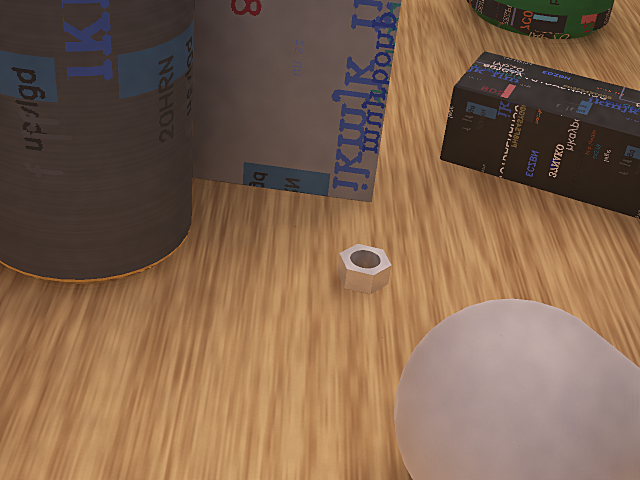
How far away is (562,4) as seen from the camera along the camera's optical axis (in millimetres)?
503

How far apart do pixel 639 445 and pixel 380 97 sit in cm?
16.7

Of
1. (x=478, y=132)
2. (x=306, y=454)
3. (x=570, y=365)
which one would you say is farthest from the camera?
(x=478, y=132)

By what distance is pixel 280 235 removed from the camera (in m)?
0.33

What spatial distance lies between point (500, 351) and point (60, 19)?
0.14 metres

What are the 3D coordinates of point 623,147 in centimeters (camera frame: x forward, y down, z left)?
(35.2, -3.6, -11.9)

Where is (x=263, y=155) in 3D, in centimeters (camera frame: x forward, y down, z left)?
(34.8, -3.3, 2.2)

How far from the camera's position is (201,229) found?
0.33m

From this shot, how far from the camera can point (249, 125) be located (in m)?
0.34

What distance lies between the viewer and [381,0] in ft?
1.01

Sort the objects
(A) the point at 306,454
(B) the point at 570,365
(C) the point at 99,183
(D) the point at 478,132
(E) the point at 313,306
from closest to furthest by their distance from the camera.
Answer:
(B) the point at 570,365 < (A) the point at 306,454 < (C) the point at 99,183 < (E) the point at 313,306 < (D) the point at 478,132

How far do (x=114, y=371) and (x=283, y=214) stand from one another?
0.10m

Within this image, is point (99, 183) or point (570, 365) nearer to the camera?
point (570, 365)

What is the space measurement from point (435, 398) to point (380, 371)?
0.234ft

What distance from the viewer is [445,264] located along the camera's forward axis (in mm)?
326

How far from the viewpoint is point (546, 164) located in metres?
0.37

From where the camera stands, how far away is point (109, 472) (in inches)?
9.24

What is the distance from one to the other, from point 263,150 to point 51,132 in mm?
104

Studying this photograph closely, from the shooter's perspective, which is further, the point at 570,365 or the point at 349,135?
the point at 349,135

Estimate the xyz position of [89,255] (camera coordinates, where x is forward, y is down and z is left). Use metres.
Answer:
(0.287, 0.005, 0.074)

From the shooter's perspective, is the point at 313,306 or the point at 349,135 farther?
the point at 349,135

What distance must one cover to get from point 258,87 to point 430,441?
17.0 cm

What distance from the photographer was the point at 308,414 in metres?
0.26
